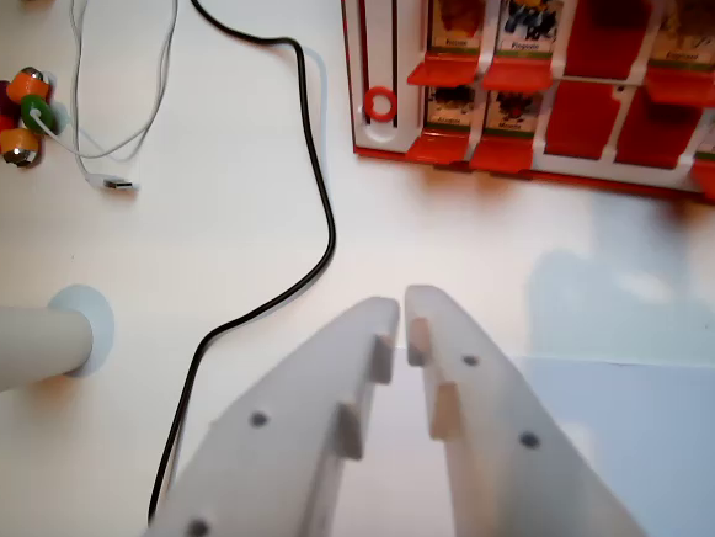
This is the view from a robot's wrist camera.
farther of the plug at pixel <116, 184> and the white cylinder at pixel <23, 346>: The plug
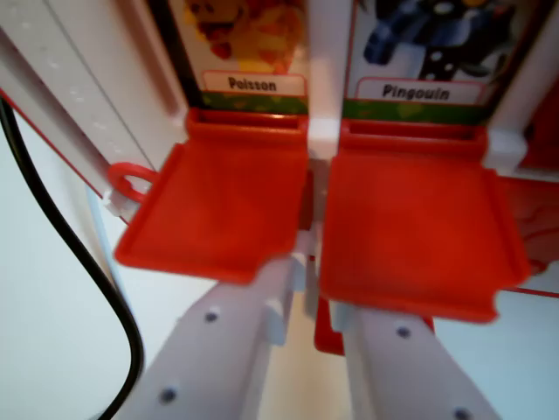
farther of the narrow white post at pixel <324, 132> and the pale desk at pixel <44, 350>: The pale desk
